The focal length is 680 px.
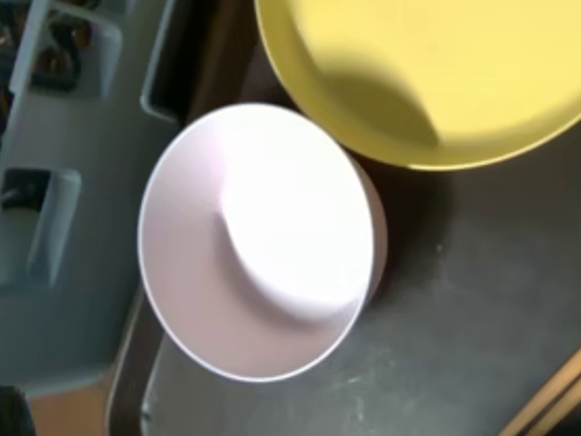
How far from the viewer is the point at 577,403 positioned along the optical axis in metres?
0.271

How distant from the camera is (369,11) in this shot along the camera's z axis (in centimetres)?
31.5

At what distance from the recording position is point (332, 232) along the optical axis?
31.8cm

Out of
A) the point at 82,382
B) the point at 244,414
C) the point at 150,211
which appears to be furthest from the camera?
the point at 82,382

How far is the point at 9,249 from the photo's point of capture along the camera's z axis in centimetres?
32.1

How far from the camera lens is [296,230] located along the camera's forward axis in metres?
0.330

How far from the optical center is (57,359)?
0.362m

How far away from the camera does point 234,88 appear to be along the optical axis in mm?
353

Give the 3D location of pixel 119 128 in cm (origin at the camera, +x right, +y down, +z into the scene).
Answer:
(-8.2, -4.4, 33.9)

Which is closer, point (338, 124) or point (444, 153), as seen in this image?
point (444, 153)

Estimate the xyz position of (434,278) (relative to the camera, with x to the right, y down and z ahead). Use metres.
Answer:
(0.066, 0.027, 0.302)

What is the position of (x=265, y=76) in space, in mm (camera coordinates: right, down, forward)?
(-12, -72, 344)

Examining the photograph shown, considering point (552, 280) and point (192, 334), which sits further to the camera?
point (192, 334)

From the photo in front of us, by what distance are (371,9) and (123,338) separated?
8.80 inches

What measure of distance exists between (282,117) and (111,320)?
0.541 feet

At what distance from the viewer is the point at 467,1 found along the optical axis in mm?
292

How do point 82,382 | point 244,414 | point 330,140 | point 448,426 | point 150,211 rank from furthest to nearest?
point 82,382
point 244,414
point 150,211
point 448,426
point 330,140

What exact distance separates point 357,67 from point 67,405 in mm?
264

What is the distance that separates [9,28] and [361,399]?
30.2 cm

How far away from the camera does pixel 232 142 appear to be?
31.6 centimetres

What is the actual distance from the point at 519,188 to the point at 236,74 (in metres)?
0.156

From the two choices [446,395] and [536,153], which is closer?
[536,153]

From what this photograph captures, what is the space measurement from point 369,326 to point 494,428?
72 mm
